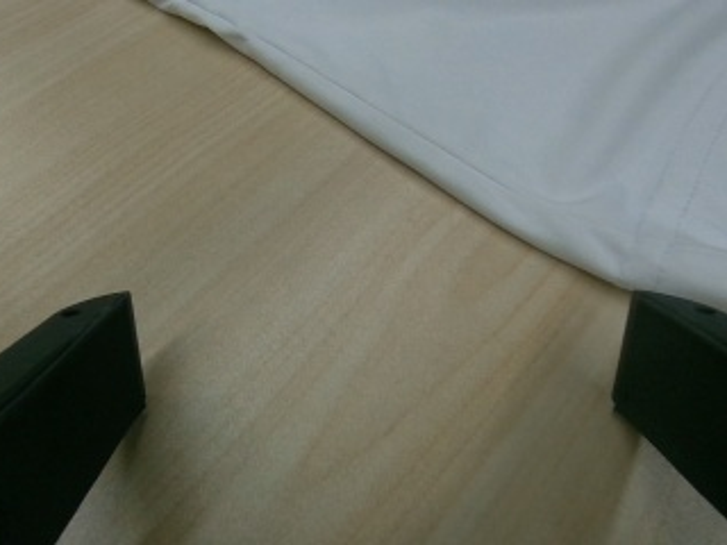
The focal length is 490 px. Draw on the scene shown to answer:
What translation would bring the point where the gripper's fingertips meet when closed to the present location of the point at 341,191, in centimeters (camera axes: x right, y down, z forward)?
(-0.9, -2.8, 1.3)

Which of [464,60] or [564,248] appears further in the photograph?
[464,60]

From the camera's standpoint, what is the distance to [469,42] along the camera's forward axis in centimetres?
15.8

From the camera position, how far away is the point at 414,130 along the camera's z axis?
0.450 feet

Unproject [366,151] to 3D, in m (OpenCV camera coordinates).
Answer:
(0.001, -0.033, 0.135)

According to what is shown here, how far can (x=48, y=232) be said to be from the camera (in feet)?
0.383

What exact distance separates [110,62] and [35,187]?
0.165 feet

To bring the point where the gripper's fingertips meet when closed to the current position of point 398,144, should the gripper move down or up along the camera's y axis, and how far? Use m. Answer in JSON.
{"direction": "up", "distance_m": 0.042}

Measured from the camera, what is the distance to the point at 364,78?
14.7 cm

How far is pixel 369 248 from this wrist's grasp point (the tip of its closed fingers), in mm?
15

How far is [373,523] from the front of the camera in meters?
0.090

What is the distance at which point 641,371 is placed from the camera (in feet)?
0.270

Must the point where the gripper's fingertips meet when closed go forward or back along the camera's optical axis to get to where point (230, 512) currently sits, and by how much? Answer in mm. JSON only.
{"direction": "back", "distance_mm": 25}

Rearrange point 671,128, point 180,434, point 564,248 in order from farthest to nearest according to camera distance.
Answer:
point 671,128 > point 564,248 > point 180,434

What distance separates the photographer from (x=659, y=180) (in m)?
0.131

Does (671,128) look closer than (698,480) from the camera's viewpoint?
No

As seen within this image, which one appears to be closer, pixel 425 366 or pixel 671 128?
pixel 425 366

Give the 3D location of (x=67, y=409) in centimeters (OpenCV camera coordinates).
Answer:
(-3.9, 1.8, 6.3)

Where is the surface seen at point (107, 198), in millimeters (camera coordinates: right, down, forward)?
(-65, -19, 123)

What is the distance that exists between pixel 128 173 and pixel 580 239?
0.379 feet

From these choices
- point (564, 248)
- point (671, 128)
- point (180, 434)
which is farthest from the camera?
point (671, 128)

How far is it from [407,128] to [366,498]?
95 millimetres

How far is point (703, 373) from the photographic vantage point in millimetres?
71

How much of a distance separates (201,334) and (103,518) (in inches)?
1.52

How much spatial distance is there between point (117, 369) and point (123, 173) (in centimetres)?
7.1

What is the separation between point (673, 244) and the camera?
0.121 m

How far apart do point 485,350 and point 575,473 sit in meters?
0.028
